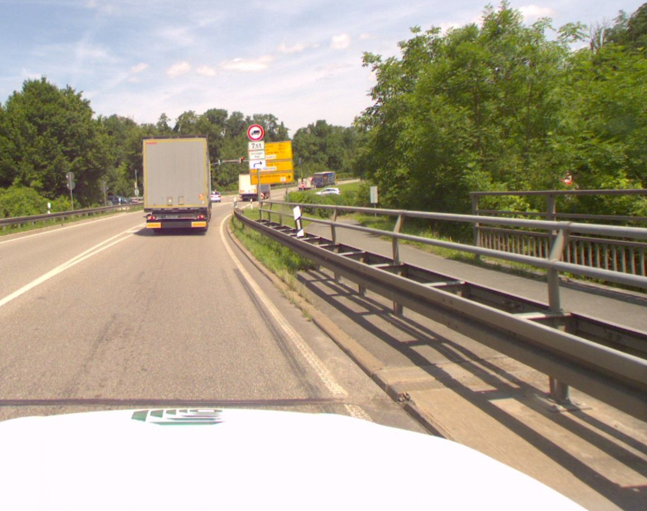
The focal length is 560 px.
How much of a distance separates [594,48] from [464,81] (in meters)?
2.99

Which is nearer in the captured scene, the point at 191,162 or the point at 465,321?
the point at 465,321

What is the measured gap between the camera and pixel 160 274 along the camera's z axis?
10.8m

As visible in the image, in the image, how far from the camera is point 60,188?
41.9 m

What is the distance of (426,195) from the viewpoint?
1914cm

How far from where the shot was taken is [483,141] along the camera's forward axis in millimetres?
15365

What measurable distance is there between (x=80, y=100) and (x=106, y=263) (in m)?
36.6

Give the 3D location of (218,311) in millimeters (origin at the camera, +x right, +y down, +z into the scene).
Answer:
(-1426, 744, 7408)

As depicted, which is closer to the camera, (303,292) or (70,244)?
(303,292)

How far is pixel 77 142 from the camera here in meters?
40.3

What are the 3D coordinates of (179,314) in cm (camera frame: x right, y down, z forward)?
(-187, 77, 711)

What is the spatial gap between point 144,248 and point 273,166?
24.2m

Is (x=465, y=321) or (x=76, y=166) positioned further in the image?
(x=76, y=166)

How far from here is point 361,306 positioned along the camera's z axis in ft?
24.7

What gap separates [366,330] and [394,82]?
16.9 metres

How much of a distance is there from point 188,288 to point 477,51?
9.65 m

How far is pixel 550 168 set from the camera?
13.5 m

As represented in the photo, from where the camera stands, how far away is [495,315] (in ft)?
13.9

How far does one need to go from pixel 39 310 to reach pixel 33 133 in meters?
34.5

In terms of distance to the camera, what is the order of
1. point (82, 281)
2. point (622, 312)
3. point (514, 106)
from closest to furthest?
point (622, 312) → point (82, 281) → point (514, 106)

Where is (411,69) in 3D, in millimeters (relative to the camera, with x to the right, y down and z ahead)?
(2983, -6759, 21622)

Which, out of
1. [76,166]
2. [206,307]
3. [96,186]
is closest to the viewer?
[206,307]

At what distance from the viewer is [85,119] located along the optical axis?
42671 mm
